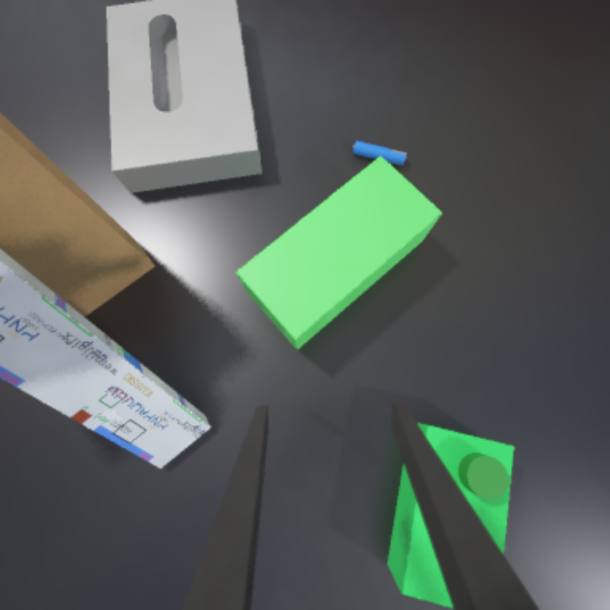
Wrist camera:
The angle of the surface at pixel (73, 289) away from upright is 0 deg.
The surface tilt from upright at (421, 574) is 90 deg.
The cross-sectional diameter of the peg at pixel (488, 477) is 0.023 metres.
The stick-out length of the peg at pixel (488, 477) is 0.013 metres.
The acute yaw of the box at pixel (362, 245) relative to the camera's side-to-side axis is 41 deg.
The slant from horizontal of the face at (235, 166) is 90 deg.
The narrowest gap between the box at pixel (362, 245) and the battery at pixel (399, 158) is 0.029 metres.
